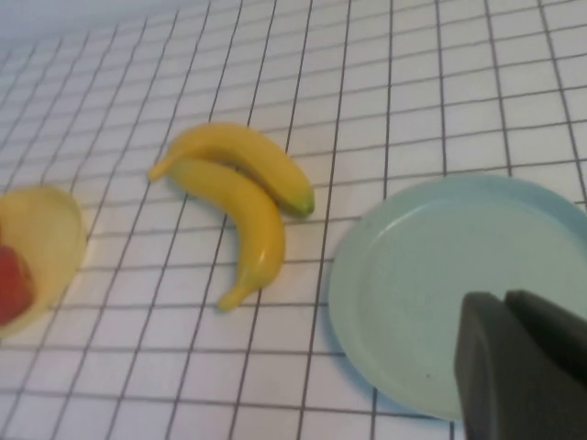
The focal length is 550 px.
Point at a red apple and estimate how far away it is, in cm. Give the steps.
Location: (15, 274)
Edges: (16, 252), (16, 316)
Size in pixels = 316 - 252 = 64 px
Actual size ≈ 5.6 cm
Distance from the camera = focal length × actual size / size in pixels = 550 × 5.6 / 64 = 48.1 cm
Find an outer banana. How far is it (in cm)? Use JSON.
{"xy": [208, 181], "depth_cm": 46.7}
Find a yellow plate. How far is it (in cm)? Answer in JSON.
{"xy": [41, 225], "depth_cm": 54.5}
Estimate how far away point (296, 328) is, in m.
0.40
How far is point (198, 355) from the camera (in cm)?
40.9
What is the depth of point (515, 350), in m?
0.09
